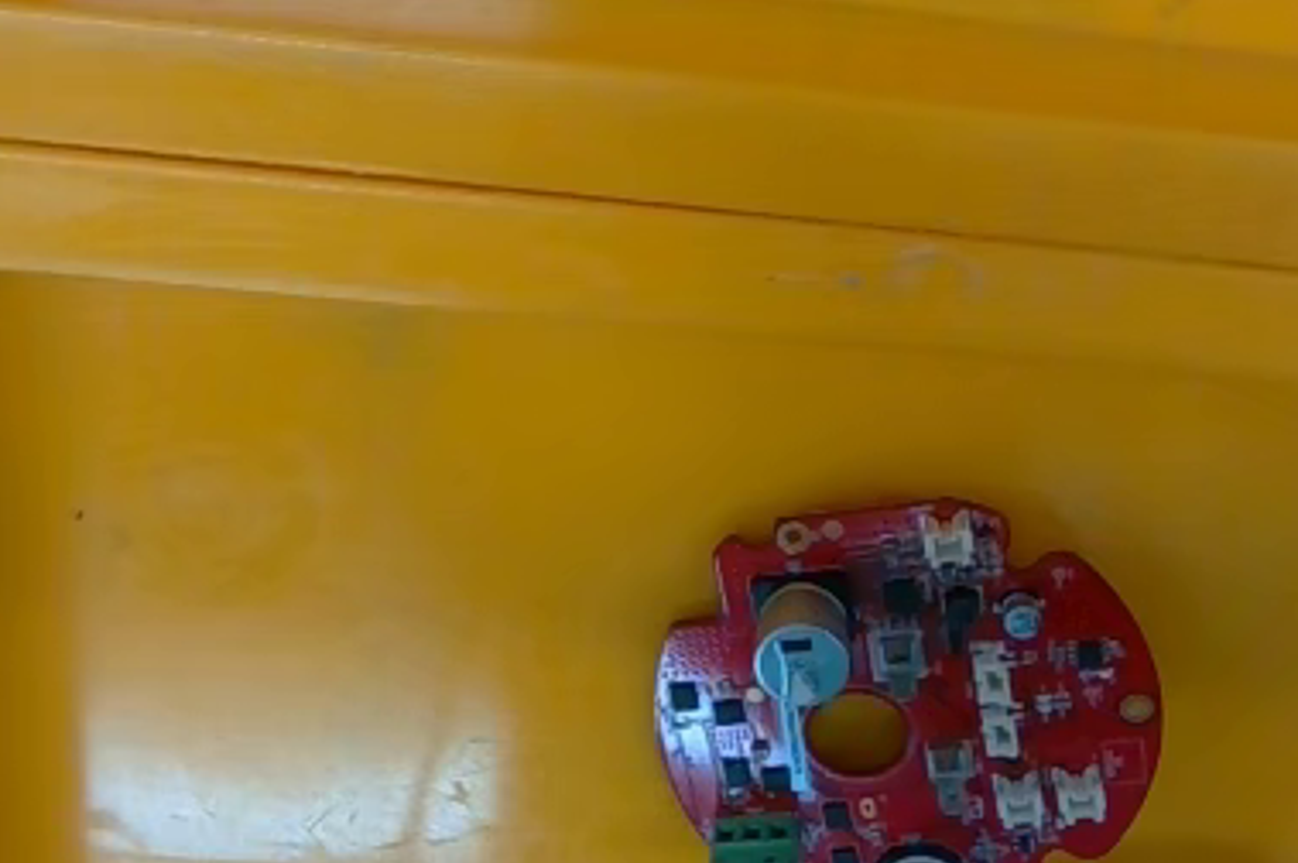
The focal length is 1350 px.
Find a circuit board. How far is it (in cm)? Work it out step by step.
Position in the image: (1018, 717)
Edges: (659, 715), (1159, 715)
Apparent span = 1159 − 659 = 500 px
Actual span ≈ 9.0 cm
Depth = focal length × actual span / apparent span = 1350 × 9.0 / 500 = 24.3 cm
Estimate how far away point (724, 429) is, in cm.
23.6
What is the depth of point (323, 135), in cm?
15.0
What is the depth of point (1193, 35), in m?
0.216
